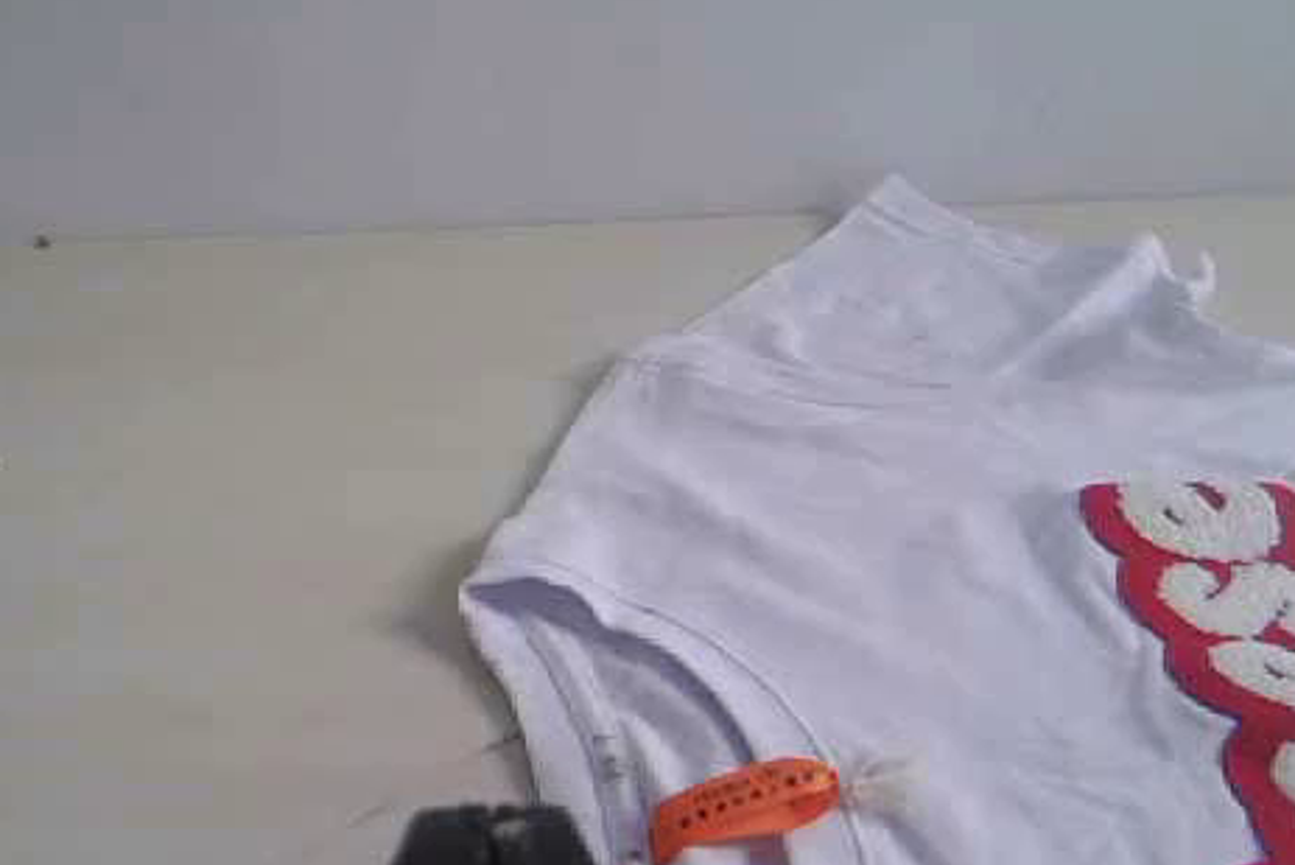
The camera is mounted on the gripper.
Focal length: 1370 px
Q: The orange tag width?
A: 1.9 centimeters
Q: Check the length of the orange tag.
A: 5.1 centimeters
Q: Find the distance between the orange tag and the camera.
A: 34.8 centimeters
